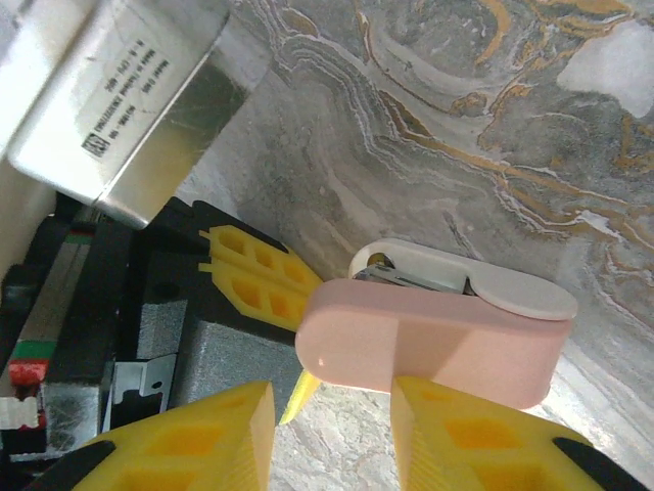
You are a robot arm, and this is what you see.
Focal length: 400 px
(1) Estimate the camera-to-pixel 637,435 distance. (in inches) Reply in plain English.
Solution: About 4.3 inches.
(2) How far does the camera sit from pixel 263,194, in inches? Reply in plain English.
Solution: Looks like 6.3 inches.
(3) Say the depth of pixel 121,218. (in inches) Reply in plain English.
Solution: Somewhere near 2.8 inches.
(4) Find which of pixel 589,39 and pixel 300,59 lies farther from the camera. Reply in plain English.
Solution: That's pixel 300,59.
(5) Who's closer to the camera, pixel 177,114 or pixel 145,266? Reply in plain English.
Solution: I'd say pixel 177,114.
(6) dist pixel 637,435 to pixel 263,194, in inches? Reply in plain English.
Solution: Roughly 5.6 inches.
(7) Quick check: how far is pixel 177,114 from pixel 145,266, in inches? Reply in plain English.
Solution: Approximately 2.5 inches.
